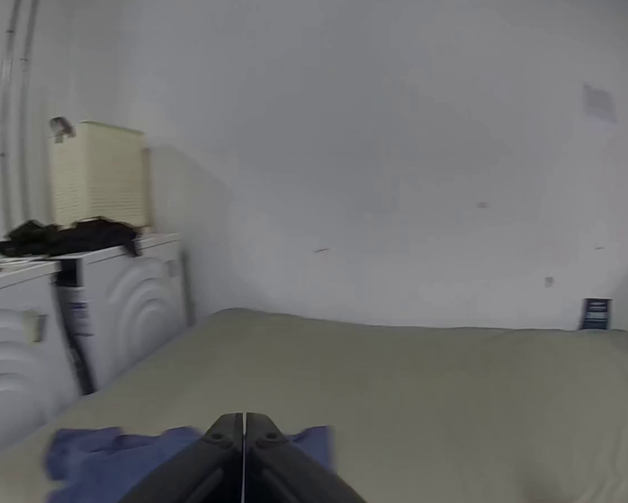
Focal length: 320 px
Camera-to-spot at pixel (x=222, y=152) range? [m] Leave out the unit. 1.31
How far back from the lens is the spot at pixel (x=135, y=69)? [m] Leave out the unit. 1.31
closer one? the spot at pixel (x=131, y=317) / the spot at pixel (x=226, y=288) spot at pixel (x=131, y=317)
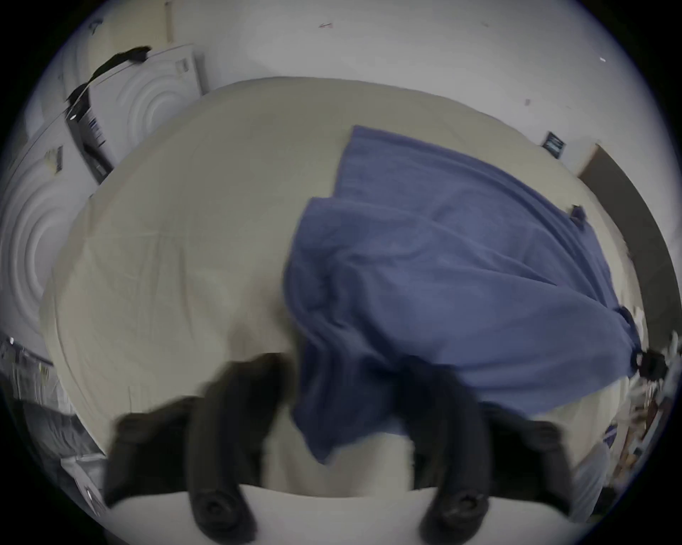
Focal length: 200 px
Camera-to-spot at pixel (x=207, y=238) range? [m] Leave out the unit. 0.16
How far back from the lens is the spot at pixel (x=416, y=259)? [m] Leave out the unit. 0.17
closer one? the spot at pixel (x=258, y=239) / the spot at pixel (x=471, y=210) spot at pixel (x=258, y=239)
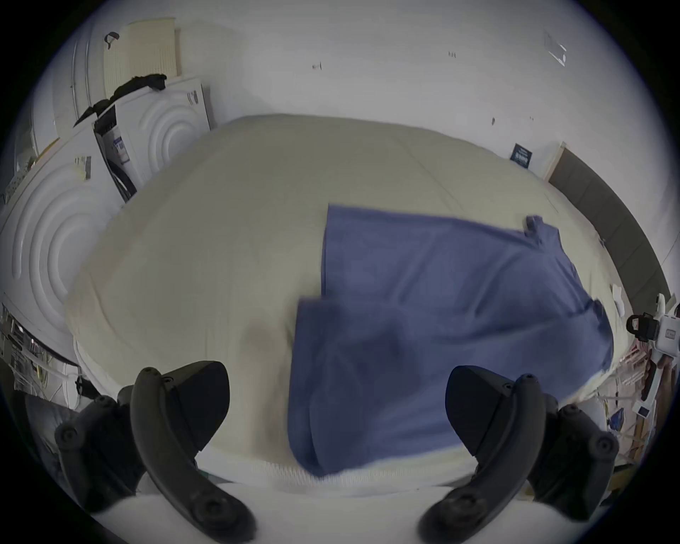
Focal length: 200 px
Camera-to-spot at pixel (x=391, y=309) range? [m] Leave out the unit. 0.21
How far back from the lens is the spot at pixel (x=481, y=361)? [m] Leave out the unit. 0.18
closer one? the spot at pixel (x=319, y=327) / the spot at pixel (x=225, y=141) spot at pixel (x=319, y=327)
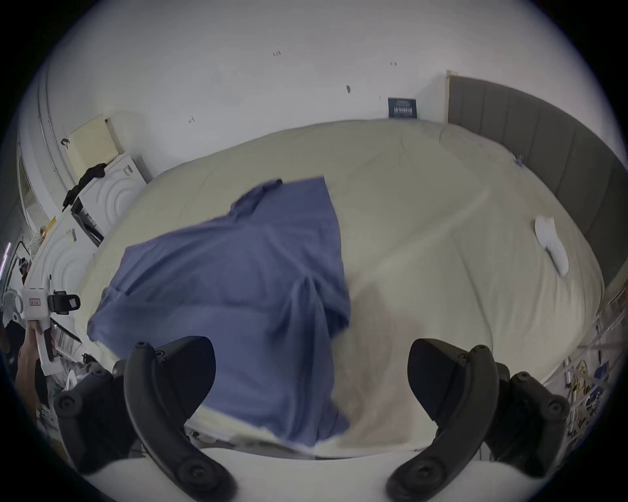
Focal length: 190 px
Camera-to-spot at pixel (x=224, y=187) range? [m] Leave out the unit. 0.53
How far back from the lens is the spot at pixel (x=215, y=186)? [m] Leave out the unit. 0.55
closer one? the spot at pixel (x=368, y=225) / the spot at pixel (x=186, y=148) spot at pixel (x=368, y=225)
